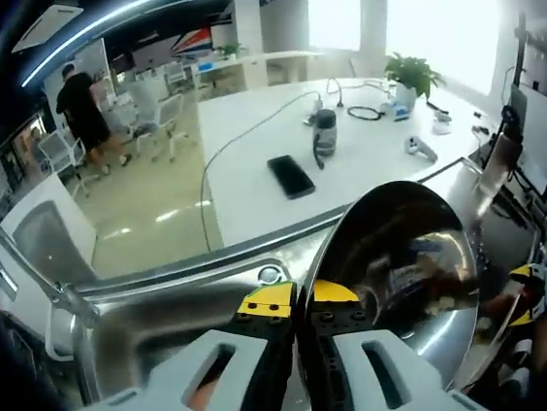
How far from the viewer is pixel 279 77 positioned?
11.772 feet

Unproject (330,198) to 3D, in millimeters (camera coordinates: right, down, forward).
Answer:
(135, -16, 479)

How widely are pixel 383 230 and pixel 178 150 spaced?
271.6 centimetres

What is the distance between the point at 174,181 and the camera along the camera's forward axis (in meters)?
1.98

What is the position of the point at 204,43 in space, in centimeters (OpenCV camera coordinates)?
(-182.0, -391.4, 368.5)

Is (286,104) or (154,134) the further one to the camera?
(154,134)

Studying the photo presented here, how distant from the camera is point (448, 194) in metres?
0.39

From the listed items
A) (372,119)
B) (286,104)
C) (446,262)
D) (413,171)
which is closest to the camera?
(446,262)

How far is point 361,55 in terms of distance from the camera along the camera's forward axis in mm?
2690

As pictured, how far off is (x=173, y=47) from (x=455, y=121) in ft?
18.12

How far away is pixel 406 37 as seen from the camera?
172.5cm

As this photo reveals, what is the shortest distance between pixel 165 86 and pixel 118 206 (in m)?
3.83

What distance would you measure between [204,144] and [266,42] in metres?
5.52

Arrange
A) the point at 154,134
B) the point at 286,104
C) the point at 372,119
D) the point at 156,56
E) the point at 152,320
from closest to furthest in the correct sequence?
the point at 152,320
the point at 372,119
the point at 286,104
the point at 154,134
the point at 156,56

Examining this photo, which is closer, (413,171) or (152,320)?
(152,320)

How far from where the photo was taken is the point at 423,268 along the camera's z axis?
16.1 cm

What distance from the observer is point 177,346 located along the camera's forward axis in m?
0.27

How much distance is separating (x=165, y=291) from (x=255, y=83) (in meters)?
3.63

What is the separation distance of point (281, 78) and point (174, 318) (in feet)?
14.12

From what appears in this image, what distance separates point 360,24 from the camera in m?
2.28

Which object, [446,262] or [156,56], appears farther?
[156,56]

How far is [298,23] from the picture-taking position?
10.771 ft

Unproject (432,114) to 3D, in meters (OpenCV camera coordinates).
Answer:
(0.923, -0.522, 0.847)
